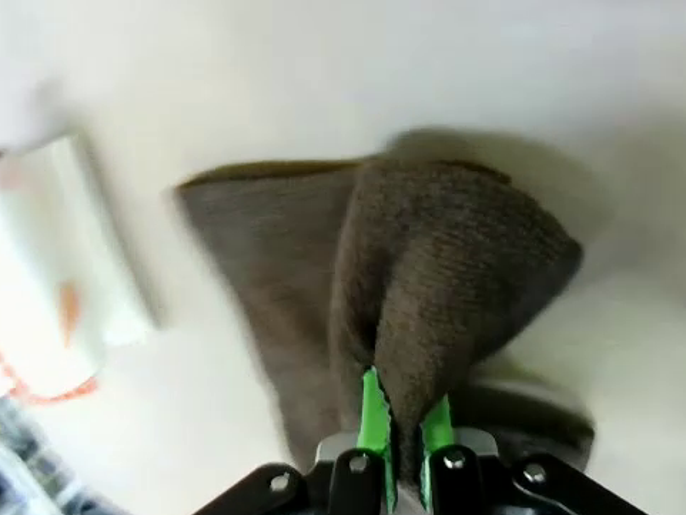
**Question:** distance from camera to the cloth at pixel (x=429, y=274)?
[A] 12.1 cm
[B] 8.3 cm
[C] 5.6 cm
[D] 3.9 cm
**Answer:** [A]

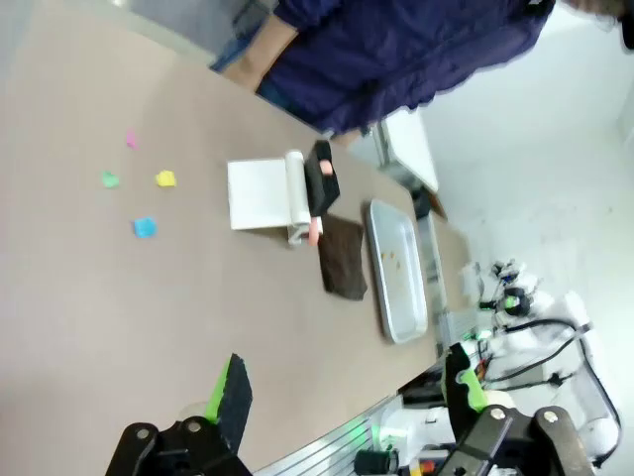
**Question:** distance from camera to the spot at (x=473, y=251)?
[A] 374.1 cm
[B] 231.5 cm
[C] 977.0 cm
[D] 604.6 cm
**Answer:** [A]

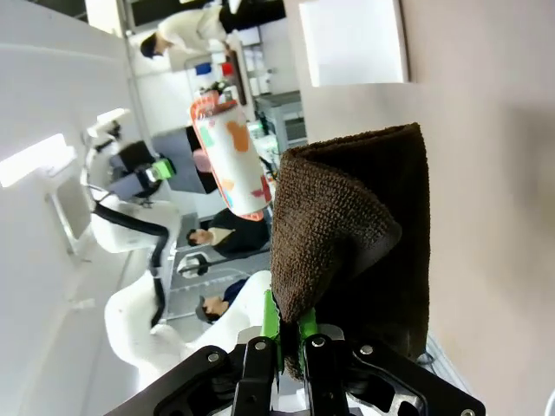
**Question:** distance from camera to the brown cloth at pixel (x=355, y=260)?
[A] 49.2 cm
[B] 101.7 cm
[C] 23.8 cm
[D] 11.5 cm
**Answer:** [D]

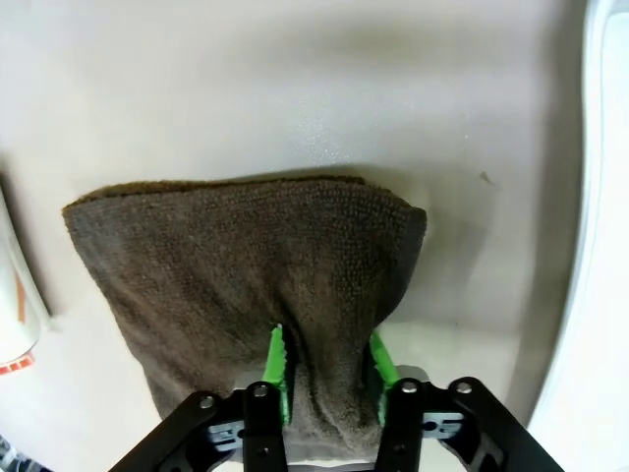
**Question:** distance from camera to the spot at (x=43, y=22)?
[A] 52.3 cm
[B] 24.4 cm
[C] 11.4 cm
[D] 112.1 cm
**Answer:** [C]

